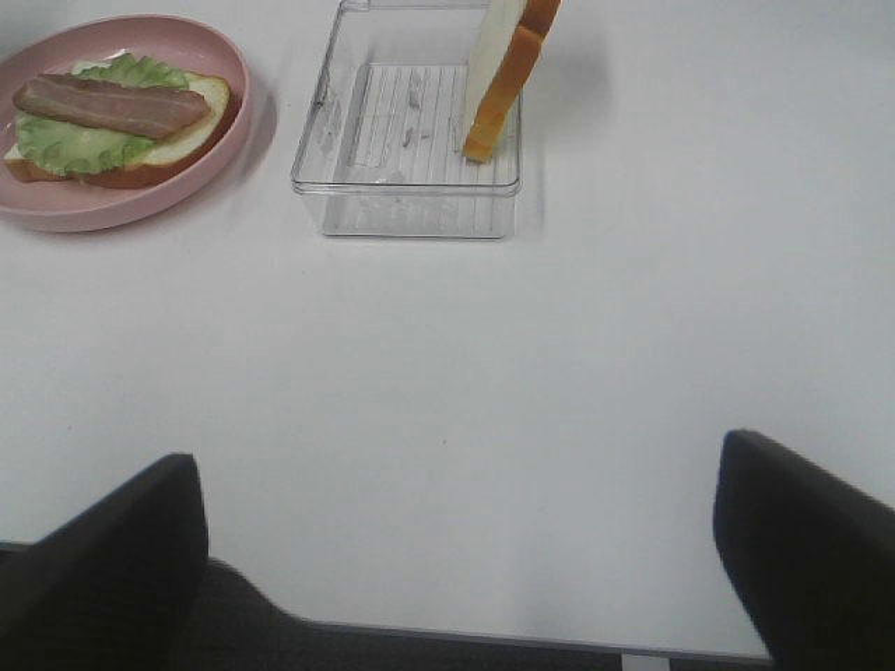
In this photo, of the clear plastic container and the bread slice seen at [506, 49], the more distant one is the clear plastic container.
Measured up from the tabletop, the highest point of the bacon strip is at 43 millimeters.
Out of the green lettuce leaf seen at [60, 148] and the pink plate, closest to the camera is the green lettuce leaf.
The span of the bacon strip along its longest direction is 124 millimeters.
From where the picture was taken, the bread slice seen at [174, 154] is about 444 millimeters away.
